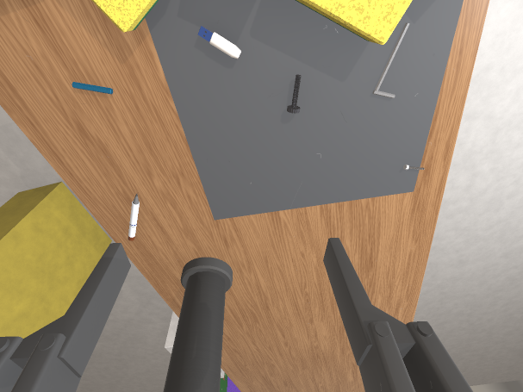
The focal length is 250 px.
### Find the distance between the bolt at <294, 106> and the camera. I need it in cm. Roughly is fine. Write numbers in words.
twenty-eight centimetres

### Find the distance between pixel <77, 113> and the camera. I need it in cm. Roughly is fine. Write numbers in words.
twenty-eight centimetres

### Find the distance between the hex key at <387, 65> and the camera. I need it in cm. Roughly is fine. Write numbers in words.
twenty-six centimetres

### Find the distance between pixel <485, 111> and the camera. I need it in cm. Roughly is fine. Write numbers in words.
one hundred thirteen centimetres

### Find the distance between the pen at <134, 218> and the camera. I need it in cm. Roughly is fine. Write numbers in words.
thirty-six centimetres

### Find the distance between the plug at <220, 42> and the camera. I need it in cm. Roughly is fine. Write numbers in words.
twenty-four centimetres

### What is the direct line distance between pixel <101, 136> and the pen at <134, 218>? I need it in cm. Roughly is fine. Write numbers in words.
twelve centimetres

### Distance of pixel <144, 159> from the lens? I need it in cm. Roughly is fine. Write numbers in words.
thirty-two centimetres

